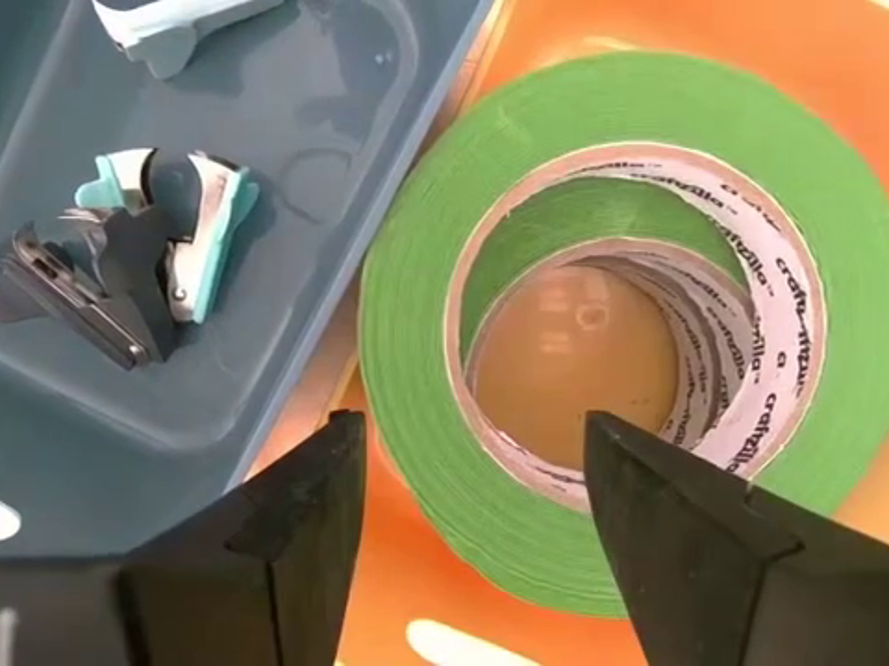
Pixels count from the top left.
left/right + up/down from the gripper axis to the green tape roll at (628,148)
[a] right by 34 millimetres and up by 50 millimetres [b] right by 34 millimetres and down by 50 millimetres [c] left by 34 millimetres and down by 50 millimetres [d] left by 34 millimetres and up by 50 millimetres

[a]

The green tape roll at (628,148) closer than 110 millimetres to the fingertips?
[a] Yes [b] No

[a]

